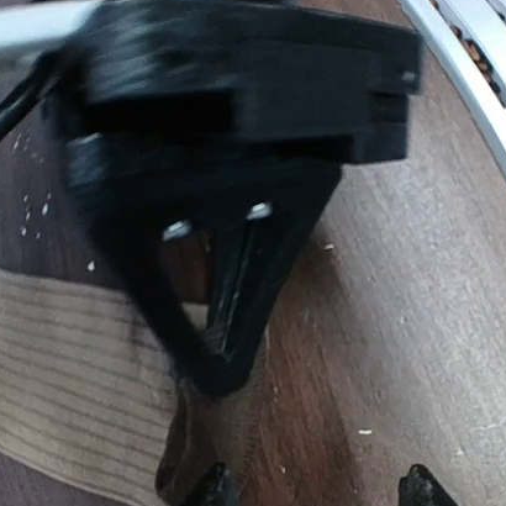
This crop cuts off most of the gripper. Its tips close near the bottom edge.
Question: Could you work out how far sideways the hand needs to shift to line up with the fabric seen at 46,368?
Answer: 4.4in left

Question: From the fingertips, how far forward (along the gripper axis) is the fabric seen at 46,368?
Answer: about 2.0in

